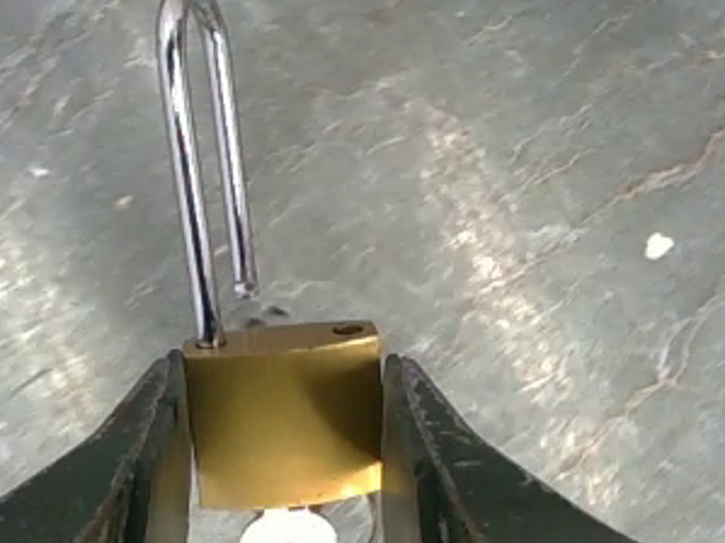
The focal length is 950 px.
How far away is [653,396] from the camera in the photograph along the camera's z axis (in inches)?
10.11

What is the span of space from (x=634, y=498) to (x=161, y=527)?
0.667 feet

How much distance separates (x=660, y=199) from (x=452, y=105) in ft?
0.197

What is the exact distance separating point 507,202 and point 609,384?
56 millimetres

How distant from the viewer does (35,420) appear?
0.233 metres

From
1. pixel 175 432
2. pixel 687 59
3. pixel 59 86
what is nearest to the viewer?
pixel 175 432

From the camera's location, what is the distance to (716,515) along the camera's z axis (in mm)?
265

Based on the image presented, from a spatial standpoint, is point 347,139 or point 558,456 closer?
point 347,139

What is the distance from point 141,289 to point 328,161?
0.183ft

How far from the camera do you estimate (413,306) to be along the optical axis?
243 mm

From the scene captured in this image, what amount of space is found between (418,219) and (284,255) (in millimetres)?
35

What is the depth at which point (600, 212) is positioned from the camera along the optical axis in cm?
24.6

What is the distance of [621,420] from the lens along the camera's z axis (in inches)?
10.10

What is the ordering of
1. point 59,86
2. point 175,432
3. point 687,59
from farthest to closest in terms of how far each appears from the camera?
point 687,59 > point 59,86 > point 175,432

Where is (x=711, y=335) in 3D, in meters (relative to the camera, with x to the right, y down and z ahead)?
(0.092, 0.017, 0.256)

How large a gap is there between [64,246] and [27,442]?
2.00 inches

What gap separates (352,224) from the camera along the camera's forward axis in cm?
23.7

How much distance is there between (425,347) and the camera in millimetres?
245

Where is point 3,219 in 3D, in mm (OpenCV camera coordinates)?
(-87, -13, 224)

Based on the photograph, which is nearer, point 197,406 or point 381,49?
point 197,406

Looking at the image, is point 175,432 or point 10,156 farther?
point 10,156

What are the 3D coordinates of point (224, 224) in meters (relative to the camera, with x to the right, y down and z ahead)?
(-0.034, -0.012, 0.232)

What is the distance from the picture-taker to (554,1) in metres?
0.236
